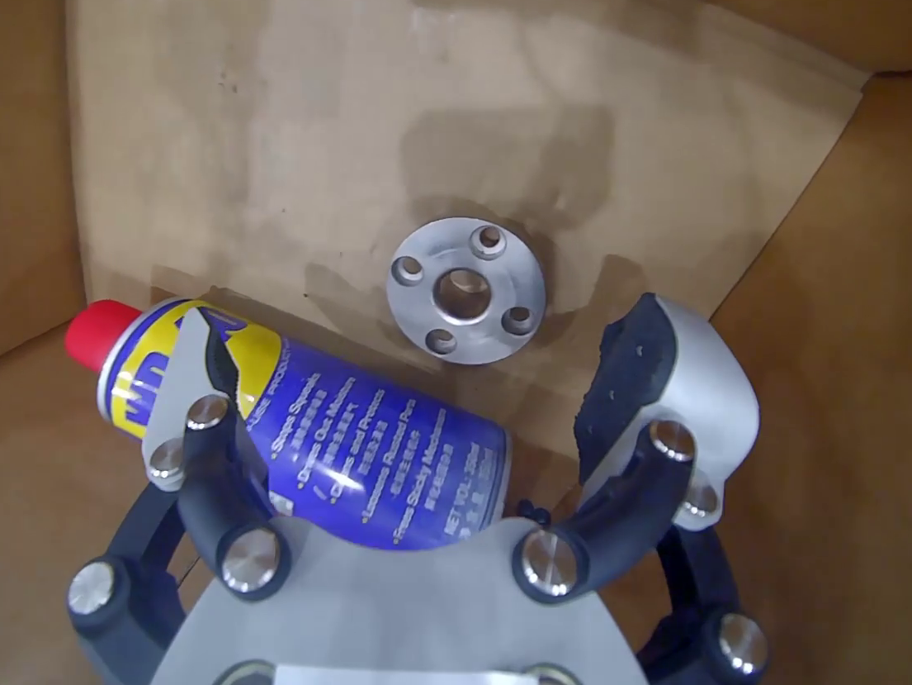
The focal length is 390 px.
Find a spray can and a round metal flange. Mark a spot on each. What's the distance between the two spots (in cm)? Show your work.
Spray can: at (389, 467), depth ≈ 13.5 cm
Round metal flange: at (467, 287), depth ≈ 14.3 cm
Offset across the image ≈ 6.8 cm
Depth offset = 14.3 − 13.5 = 0.8 cm
Distance = √(offset across the image² + depth offset²) = √(6.8² + 0.8²) = 6.8 cm
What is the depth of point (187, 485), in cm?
7.0
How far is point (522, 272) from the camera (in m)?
0.129
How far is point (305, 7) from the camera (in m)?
0.134
